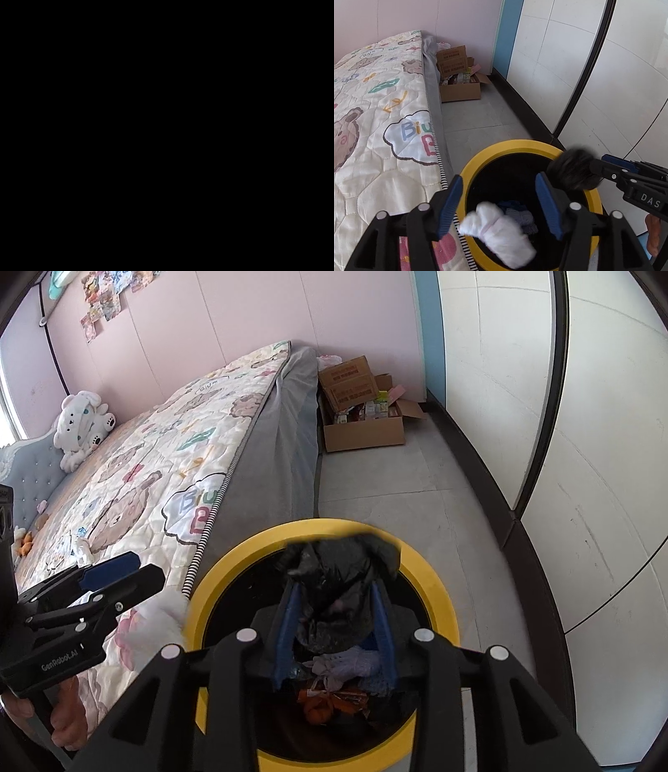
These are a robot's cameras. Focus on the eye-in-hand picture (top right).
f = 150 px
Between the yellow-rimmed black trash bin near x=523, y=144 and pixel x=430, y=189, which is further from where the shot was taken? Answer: yellow-rimmed black trash bin near x=523, y=144
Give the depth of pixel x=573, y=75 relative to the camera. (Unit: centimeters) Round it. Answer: 69
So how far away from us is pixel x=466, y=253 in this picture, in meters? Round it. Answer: 0.14
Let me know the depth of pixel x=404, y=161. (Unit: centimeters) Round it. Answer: 20
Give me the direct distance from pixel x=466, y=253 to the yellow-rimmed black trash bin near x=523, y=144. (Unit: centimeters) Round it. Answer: 23
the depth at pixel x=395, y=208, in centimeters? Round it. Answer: 15
